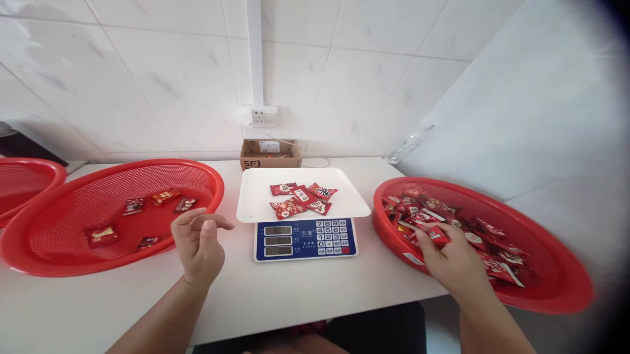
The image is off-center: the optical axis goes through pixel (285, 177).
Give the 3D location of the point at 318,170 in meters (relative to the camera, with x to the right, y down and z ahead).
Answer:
(0.099, -0.030, 0.471)

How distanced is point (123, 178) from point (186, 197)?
19.9cm

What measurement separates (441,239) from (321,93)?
21.80 inches

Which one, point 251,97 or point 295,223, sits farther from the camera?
point 251,97

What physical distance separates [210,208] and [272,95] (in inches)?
17.93

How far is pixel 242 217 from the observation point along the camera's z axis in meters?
0.33

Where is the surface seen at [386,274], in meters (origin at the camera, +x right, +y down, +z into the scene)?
(0.219, 0.279, 0.338)

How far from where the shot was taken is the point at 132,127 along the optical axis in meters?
0.48

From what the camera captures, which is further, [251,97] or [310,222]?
[251,97]

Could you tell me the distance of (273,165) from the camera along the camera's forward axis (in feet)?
1.69

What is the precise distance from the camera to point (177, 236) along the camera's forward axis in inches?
7.82

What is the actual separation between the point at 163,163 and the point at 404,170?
2.895 ft

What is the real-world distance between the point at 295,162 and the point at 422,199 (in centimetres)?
39.2

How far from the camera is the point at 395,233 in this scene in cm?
30.2

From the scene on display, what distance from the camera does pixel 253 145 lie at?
602 mm

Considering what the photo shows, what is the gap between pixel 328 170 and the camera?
0.47 meters

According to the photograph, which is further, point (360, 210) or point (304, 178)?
point (304, 178)

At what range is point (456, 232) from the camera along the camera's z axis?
232mm

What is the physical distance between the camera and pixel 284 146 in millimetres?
625

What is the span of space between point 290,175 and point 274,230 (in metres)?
0.20

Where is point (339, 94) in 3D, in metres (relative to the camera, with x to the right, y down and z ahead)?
(0.175, -0.358, 0.502)
